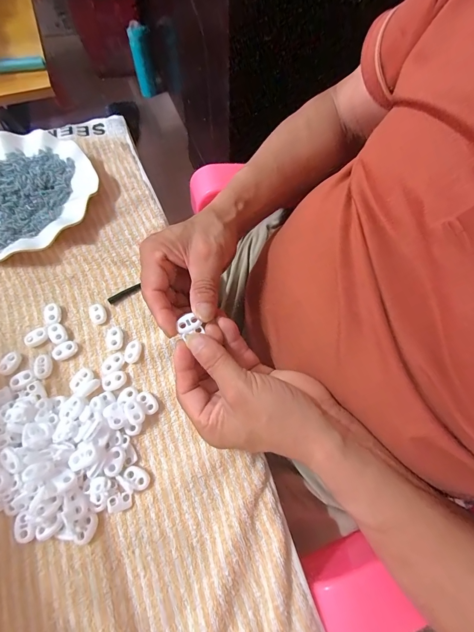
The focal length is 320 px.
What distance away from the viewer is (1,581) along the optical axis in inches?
9.39

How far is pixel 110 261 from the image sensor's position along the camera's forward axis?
1.134ft

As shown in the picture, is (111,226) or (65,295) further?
(111,226)

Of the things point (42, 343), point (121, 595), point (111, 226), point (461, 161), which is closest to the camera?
point (461, 161)

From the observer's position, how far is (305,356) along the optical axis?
0.867 ft

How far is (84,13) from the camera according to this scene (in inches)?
46.71

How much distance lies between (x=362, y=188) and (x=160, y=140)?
1.181 m

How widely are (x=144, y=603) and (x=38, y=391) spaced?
0.189 m

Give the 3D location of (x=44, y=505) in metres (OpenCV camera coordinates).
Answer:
(-0.147, 0.145, 0.244)

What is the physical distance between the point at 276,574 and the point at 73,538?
156 millimetres

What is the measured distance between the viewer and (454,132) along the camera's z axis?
197 millimetres

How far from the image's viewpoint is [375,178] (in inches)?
9.66

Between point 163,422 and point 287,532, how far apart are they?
0.134 meters

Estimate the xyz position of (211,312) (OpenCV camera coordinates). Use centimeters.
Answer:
(-2.1, -0.3, 26.4)

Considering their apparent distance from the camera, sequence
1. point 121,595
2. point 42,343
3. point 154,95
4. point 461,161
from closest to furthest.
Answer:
point 461,161 → point 121,595 → point 42,343 → point 154,95

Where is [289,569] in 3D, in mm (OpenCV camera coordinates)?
(40, 192, 242)

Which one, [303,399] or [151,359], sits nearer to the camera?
[303,399]

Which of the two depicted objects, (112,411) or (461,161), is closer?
(461,161)

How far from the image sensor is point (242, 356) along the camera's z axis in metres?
0.274

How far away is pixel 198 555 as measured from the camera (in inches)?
9.67

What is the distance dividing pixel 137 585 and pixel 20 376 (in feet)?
0.648

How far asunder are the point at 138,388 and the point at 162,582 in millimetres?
148

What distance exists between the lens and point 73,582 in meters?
0.239
